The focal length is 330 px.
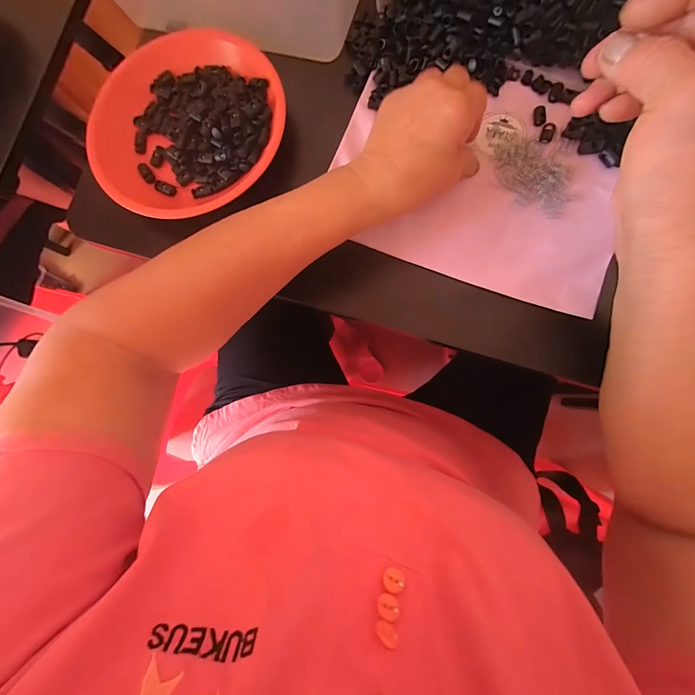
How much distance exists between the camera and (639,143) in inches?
6.91

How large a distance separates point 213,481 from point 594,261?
1.049ft

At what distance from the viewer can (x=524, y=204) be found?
0.290m

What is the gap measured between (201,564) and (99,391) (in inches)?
4.71

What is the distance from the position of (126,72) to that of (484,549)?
0.518 meters

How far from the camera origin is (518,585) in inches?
7.09

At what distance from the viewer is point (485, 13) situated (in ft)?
0.936

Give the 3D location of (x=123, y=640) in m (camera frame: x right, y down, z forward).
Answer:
(-0.087, 0.113, 0.126)

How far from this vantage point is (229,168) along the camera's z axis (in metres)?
0.311

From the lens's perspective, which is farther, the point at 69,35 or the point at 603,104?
the point at 69,35

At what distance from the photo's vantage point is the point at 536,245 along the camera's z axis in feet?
0.913

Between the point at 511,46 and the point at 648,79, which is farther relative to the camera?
the point at 511,46

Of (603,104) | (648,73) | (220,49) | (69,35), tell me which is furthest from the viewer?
(69,35)

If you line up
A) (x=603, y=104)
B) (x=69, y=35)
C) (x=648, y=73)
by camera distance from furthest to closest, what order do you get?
(x=69, y=35), (x=603, y=104), (x=648, y=73)

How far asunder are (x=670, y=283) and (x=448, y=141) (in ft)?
0.528

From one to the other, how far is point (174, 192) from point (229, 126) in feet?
0.279

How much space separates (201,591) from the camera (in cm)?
14.8

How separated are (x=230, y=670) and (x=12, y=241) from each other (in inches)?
34.63

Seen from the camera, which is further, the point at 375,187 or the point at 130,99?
the point at 130,99

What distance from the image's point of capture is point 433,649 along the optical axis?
0.156m

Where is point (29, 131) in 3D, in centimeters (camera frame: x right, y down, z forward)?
(-36.9, -25.0, 37.8)

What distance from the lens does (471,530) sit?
0.204 metres

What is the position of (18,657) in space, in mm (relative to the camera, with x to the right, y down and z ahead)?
(-114, 107, 112)
